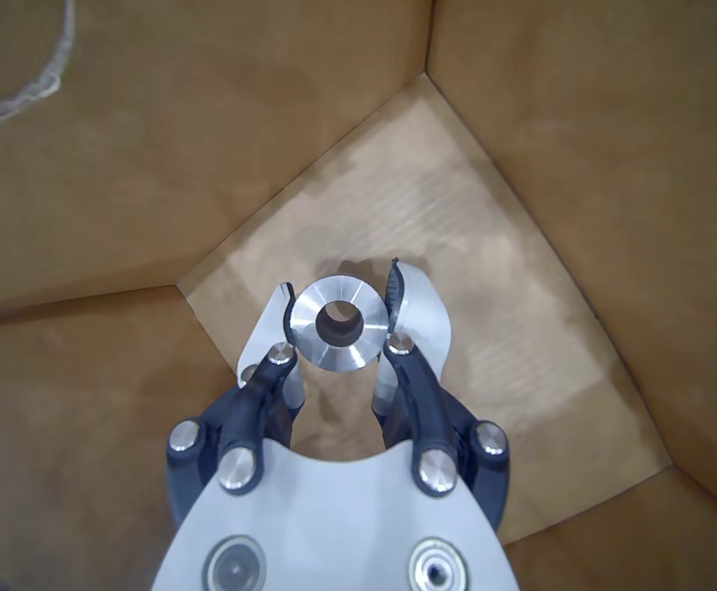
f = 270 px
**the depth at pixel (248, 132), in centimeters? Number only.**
10.8

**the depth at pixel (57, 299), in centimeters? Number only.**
11.9

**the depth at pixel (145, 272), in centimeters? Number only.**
15.3

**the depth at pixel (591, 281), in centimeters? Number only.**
12.6

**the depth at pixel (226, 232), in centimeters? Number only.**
17.5

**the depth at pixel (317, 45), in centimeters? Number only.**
9.0

